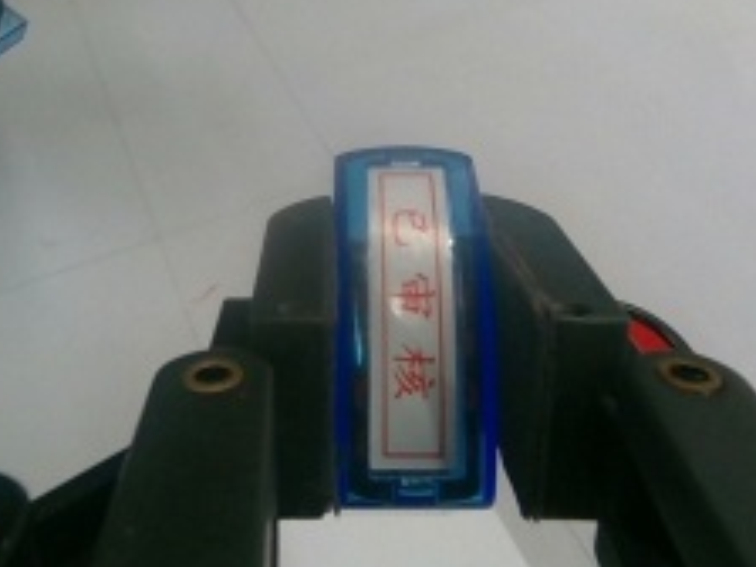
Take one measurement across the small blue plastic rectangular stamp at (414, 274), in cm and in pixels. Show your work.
True size ~ 4.6 cm
Endpoints: (413, 149), (417, 503)
Size in the image = sqrt((417 - 413)**2 + (503 - 149)**2) = 354 px
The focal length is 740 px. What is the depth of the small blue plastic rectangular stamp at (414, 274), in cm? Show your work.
Distance from the camera = focal length * true size / size in the image = 740 * 4.6 / 354 = 9.6 cm
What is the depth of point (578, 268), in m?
0.084
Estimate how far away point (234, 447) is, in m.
0.061
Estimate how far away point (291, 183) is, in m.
0.356
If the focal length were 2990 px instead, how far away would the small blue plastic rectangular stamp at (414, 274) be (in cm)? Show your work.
Distance from the camera = focal length * true size / size in the image = 2990 * 4.6 / 354 = 38.9 cm
